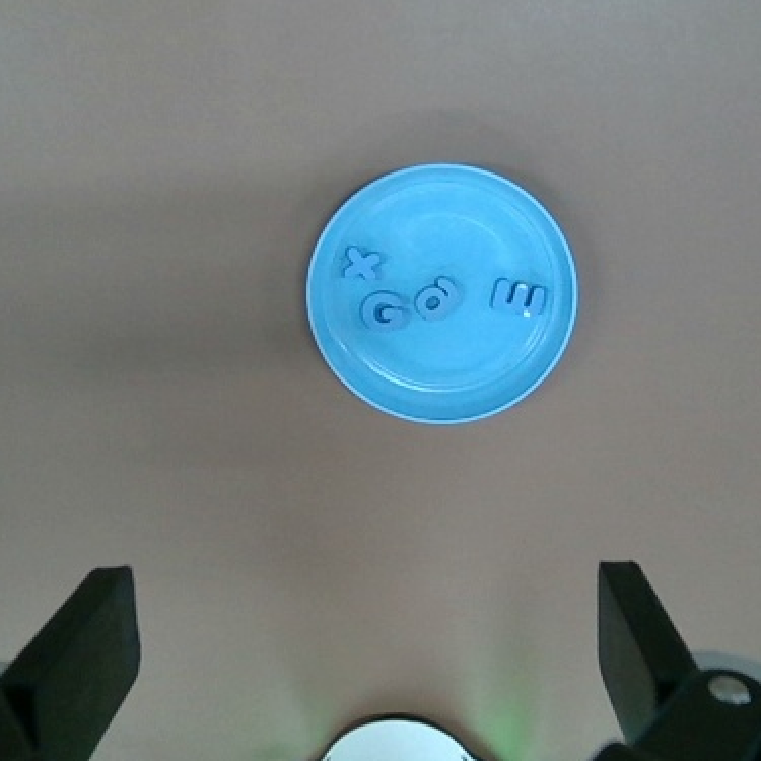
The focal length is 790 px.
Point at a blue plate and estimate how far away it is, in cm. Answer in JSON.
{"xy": [443, 268], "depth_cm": 58.7}
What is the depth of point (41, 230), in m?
0.59
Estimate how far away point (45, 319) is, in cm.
61.0
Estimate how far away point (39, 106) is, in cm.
56.6
